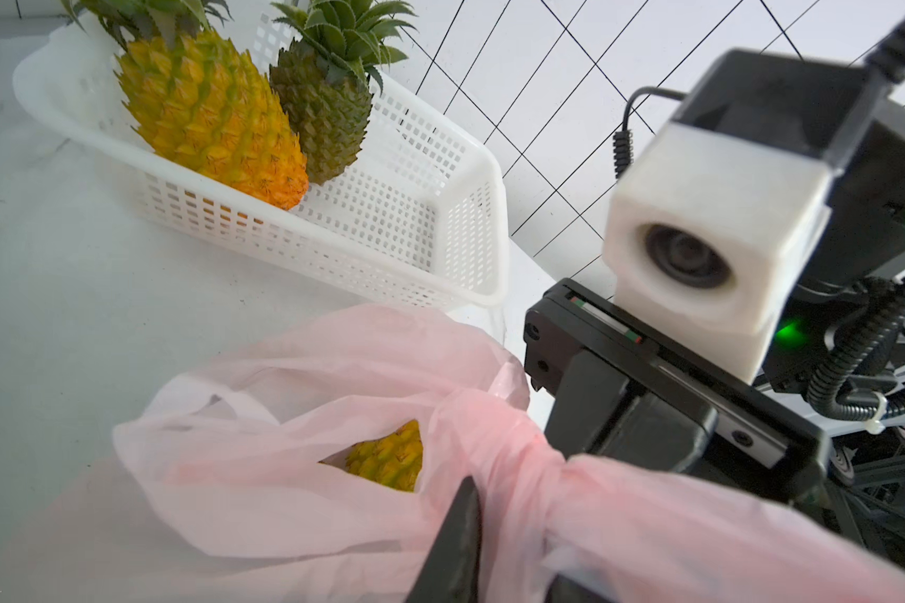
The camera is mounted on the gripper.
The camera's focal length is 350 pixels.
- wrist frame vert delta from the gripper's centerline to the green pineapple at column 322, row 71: 0.107 meters up.
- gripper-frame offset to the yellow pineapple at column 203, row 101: 0.198 meters to the left, 0.085 meters up and 0.204 meters forward.
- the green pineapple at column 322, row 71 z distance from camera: 0.313 meters.
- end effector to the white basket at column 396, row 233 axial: 0.374 meters.
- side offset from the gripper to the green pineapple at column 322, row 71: 0.153 meters to the left.
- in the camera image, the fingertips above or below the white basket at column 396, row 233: Below.
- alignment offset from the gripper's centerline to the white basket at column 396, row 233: 0.128 meters to the left and 0.060 meters down.
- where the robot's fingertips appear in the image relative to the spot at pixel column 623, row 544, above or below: Above.
